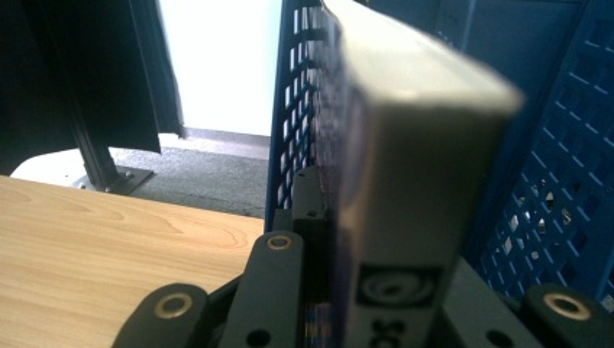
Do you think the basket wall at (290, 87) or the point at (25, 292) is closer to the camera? the basket wall at (290, 87)
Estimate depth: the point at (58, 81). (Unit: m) 1.217 meters
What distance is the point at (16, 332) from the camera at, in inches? 10.7 inches
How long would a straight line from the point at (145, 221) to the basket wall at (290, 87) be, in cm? 31.4 centimeters
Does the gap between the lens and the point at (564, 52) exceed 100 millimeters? yep
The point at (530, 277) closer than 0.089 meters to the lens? nope
